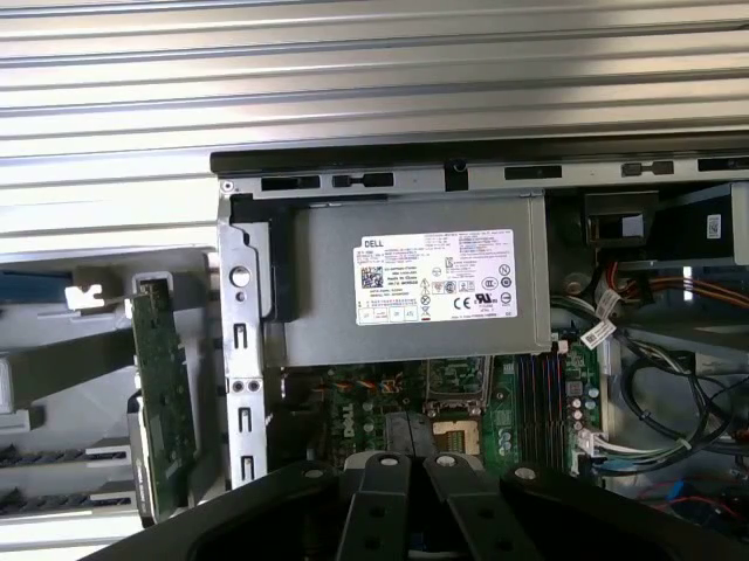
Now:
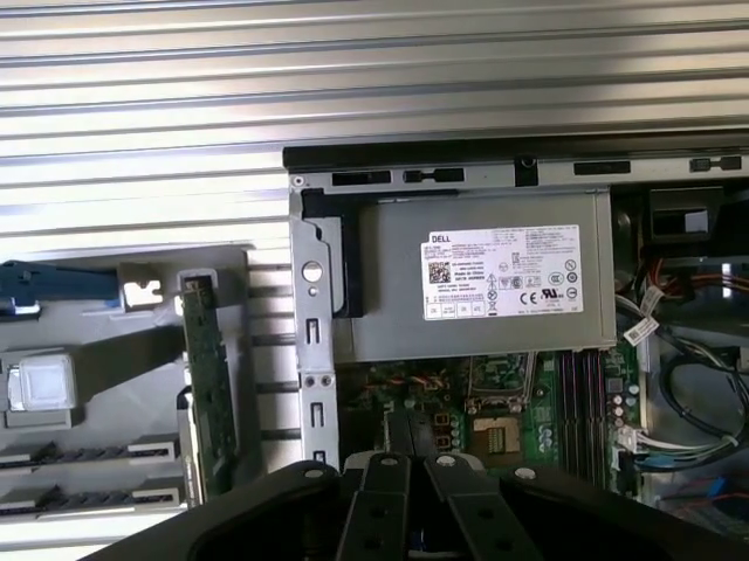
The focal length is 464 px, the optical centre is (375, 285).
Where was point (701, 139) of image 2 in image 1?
[634, 144]
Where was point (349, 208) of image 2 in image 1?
[279, 213]
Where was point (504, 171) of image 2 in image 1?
[434, 175]
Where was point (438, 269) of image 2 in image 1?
[370, 274]
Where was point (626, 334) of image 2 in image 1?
[583, 337]
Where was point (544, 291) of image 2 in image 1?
[478, 296]
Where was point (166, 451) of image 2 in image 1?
[124, 454]
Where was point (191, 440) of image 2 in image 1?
[141, 443]
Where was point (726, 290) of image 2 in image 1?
[687, 293]
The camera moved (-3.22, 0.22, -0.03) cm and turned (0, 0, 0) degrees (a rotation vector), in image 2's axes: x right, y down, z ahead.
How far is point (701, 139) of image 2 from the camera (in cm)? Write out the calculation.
Match in image 1: (634, 144)
Lens distortion: small
With the camera's turn undone = (634, 144) rotated by (0, 0, 0) degrees = (634, 144)
Shift in x = 634 - 701 = -67 px
Pixels from centre = 634 - 375 = 259 px
Depth = (focal length * move right - pixels from centre * move ahead) / shift = (464 * (-3.22) - 259 * (-0.03)) / (-67) = (-1494.08 - (-7.77)) / (-67) = -1486.31 / (-67) = 22.2 cm
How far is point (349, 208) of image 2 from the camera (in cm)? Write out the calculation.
Match in image 1: (279, 213)
Lens distortion: small
With the camera's turn undone = (279, 213) rotated by (0, 0, 0) degrees = (279, 213)
Shift in x = 279 - 349 = -70 px
Pixels from centre = 279 - 375 = -96 px
Depth = (focal length * move right - pixels from centre * move ahead) / shift = (464 * (-3.22) - (-96) * (-0.03)) / (-70) = (-1494.08 - 2.88) / (-70) = -1496.96 / (-70) = 21.4 cm
